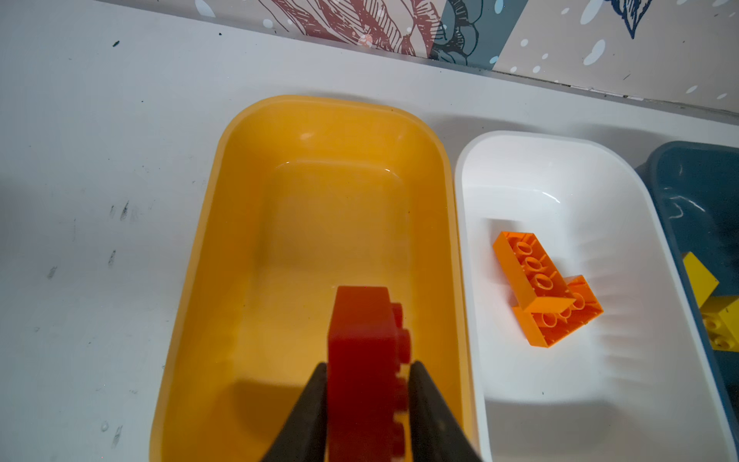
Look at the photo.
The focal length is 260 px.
Depth-wise, which is further back, the spot at pixel (72, 70) or the spot at pixel (672, 242)?
Answer:
the spot at pixel (72, 70)
Depth-wise, how much farther is the spot at pixel (315, 212) than the spot at pixel (364, 105)?
Answer:
34 mm
How do the spot at pixel (223, 263) and the spot at pixel (425, 258) compare, which is closer to the camera?
Answer:
the spot at pixel (223, 263)
The spot at pixel (490, 374) — depth?
Answer:
210 mm
